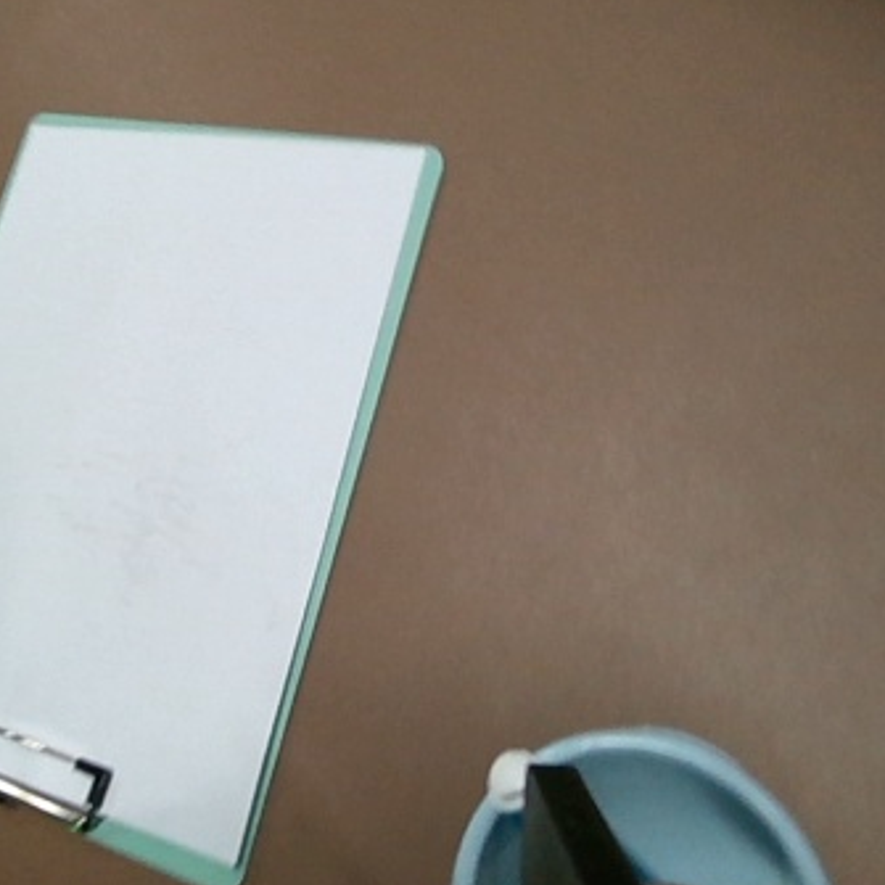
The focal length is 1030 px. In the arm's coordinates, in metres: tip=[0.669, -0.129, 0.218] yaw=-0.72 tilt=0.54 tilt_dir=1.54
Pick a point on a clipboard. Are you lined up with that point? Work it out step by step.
Clipboard: at (91, 601)
Where the gripper would land: (487, 746)
Offset right in the image ≈ -0.164 m
Offset up in the image ≈ 0.060 m
Image right, in the arm's axes = (cos(yaw), sin(yaw)) = (cos(-0.72), sin(-0.72)) = (0.752, -0.659)
Image up, in the arm's axes = (-sin(yaw), cos(yaw)) = (0.659, 0.752)
Move = offset right · image right + offset up · image up = -0.164 · (0.752, -0.659) + 0.060 · (0.659, 0.752) = (-0.084, 0.153) m
Goal = tip + move = (0.669, -0.129) + (-0.084, 0.153) = (0.585, 0.024) m
Length of the move = √((-0.084)² + 0.153²) = 0.175 m
Lined up (within 0.02 m)? 0.175 ≥ 0.02, so no
